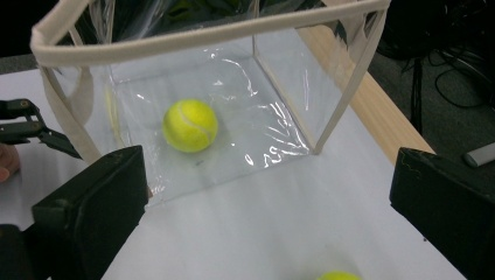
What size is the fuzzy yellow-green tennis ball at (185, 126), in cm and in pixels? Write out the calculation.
True size: about 6.3 cm
Edges: (162, 126), (217, 126)
Apparent size = 217 - 162 = 55 px
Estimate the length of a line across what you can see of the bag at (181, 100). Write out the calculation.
True size: about 24.9 cm
Edges: (48, 100), (349, 100)
Apparent size = 349 - 48 = 301 px
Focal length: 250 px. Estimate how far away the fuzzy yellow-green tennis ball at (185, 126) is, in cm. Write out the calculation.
Depth = focal length * true size / apparent size = 250 * 6.3 / 55 = 28.6 cm
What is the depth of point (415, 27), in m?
1.33
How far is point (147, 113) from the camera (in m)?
0.36
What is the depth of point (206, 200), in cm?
30.5
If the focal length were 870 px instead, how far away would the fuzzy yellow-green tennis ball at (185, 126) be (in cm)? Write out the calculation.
Depth = focal length * true size / apparent size = 870 * 6.3 / 55 = 99.7 cm
